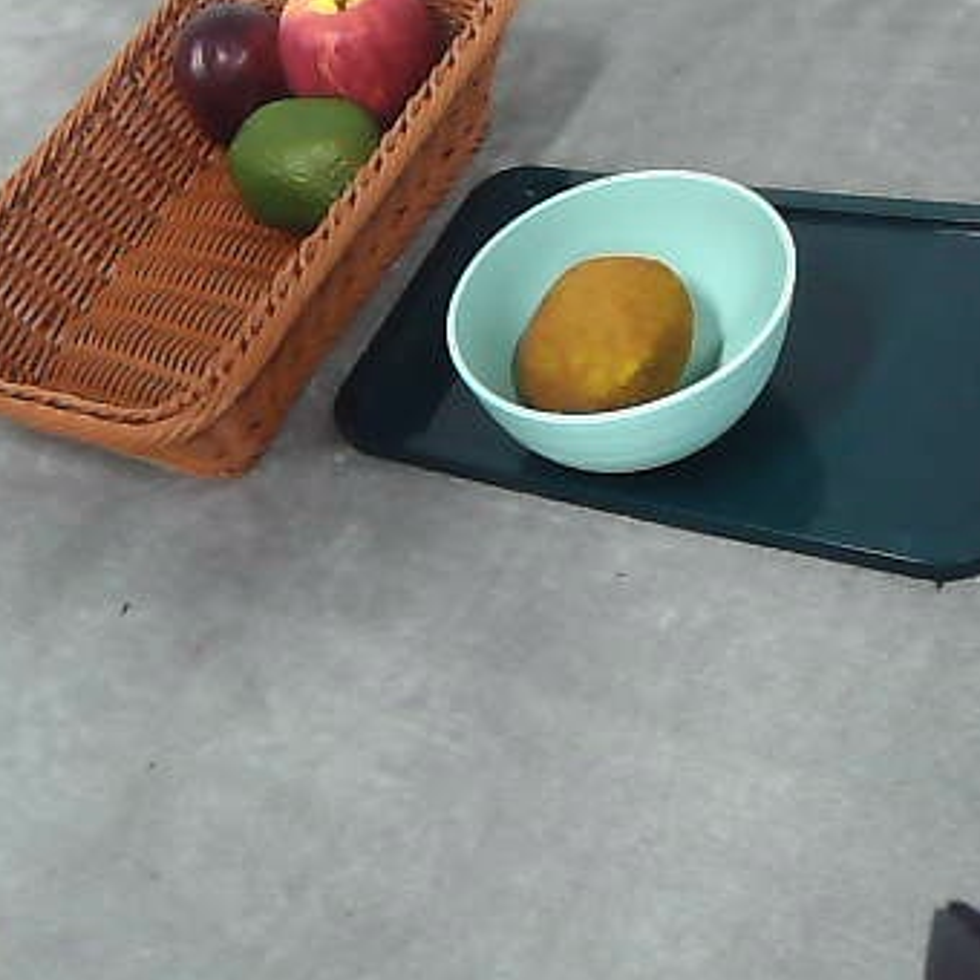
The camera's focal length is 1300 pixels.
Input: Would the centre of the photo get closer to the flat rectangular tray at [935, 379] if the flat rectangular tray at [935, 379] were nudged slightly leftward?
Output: yes
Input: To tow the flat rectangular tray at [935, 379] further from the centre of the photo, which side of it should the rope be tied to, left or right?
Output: right
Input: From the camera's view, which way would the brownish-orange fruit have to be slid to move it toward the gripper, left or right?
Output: left
